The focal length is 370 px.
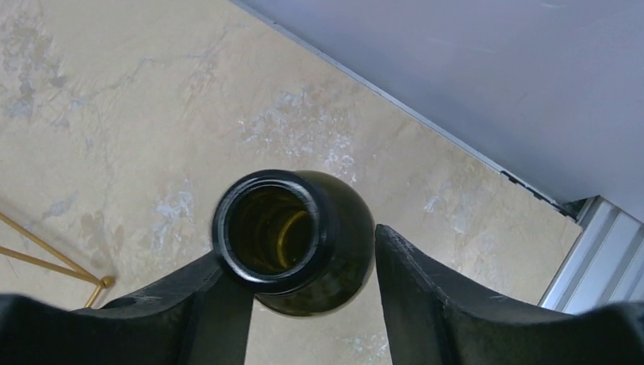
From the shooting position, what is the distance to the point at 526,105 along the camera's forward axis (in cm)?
30.1

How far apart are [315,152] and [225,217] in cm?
29.4

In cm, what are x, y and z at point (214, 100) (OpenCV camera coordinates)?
(-11.3, -8.6, 39.3)

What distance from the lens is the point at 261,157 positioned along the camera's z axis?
380mm

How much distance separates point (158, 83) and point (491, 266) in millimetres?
387

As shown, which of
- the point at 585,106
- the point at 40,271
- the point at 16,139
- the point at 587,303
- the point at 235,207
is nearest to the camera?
the point at 235,207

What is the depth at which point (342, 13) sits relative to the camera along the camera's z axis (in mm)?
350

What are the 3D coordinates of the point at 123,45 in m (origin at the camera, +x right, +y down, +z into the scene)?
(-0.219, -0.151, 0.409)

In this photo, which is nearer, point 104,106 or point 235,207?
point 235,207

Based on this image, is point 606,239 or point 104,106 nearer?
point 606,239

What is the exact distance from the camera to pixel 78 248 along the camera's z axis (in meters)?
0.368

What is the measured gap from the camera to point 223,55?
0.403m

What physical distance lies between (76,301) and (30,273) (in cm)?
5.7

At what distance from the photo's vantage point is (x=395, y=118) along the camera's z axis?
0.385 meters

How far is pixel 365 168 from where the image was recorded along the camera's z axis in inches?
14.79

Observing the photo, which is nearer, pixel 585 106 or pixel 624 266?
pixel 585 106

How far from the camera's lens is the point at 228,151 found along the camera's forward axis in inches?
15.06

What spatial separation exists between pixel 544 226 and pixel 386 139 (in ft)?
0.574

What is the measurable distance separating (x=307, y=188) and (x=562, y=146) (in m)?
0.316

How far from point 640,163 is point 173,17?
1.504 ft

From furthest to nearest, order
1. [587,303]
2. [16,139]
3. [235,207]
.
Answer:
[16,139] → [587,303] → [235,207]

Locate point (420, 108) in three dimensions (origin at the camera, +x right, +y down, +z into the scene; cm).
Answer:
(10.3, -7.6, 39.1)

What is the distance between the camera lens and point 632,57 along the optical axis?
210 mm
